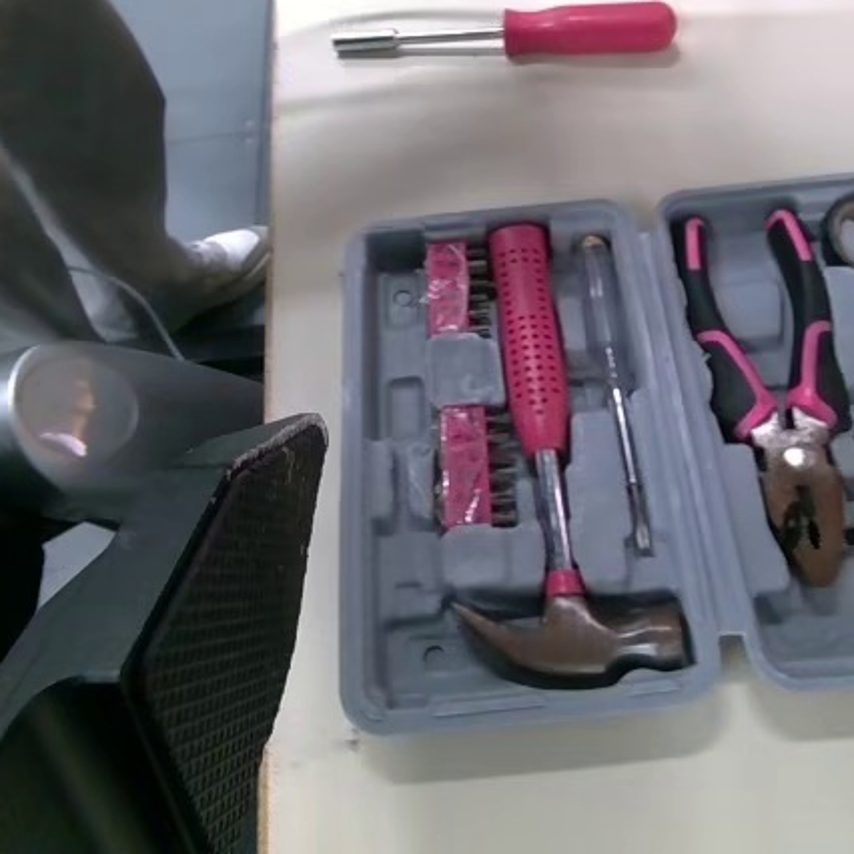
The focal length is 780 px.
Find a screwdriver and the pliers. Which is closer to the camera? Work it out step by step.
Screwdriver: at (630, 27), depth ≈ 38.6 cm
Pliers: at (804, 492), depth ≈ 26.9 cm
Depths: 26.9 < 38.6
Closer to the camera: pliers
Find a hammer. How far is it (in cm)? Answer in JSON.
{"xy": [582, 644], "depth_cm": 24.9}
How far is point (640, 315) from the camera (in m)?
0.302
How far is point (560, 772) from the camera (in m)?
0.246
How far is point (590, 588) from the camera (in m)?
0.260
